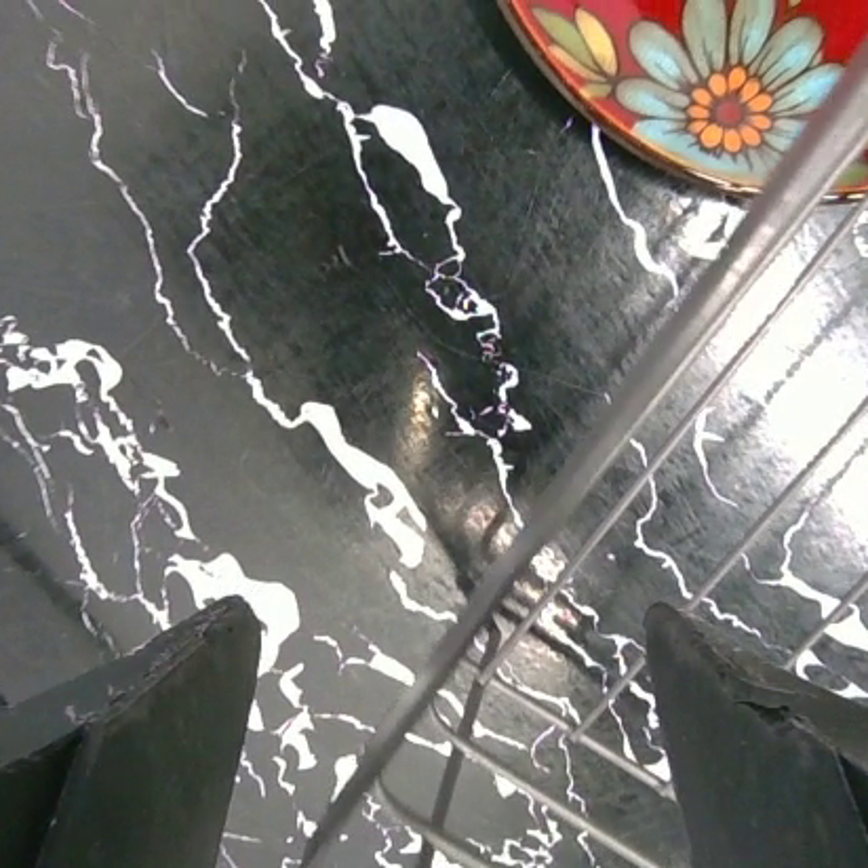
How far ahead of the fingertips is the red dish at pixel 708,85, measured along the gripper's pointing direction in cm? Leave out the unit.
10.2
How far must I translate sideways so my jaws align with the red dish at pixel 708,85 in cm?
5.3 right
